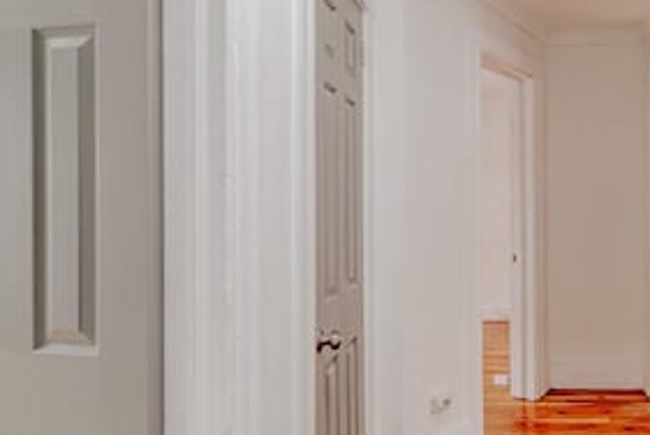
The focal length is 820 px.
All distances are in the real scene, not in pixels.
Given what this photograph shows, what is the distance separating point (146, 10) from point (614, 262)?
420cm

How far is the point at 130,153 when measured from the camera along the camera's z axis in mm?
1569

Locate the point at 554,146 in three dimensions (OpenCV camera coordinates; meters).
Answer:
(1.49, -0.46, 5.19)

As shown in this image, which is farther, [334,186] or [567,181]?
[567,181]

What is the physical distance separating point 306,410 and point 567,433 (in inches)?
98.3

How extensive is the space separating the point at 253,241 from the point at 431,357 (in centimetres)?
200

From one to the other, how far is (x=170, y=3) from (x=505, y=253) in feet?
23.5

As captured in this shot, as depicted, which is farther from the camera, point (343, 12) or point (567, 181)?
point (567, 181)

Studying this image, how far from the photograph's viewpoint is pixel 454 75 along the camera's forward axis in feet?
12.7

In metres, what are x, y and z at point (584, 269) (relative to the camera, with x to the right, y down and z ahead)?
(1.68, 0.34, 5.14)

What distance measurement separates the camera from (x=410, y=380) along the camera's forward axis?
3464mm

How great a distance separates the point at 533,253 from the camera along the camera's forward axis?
16.3 feet

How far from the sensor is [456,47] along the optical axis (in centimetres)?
388

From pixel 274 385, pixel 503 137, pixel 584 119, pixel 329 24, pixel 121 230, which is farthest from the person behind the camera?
pixel 503 137

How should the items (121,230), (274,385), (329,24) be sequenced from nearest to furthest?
(121,230) < (274,385) < (329,24)

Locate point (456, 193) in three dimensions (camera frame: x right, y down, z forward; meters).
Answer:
(0.64, -0.12, 3.91)

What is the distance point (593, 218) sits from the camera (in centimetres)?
513

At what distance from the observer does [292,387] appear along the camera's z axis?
221cm

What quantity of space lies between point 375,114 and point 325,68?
80 cm

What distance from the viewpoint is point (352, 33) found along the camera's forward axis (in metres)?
3.02

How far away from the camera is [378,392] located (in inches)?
131

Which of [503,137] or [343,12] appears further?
[503,137]

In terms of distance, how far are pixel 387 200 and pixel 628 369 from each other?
8.68ft
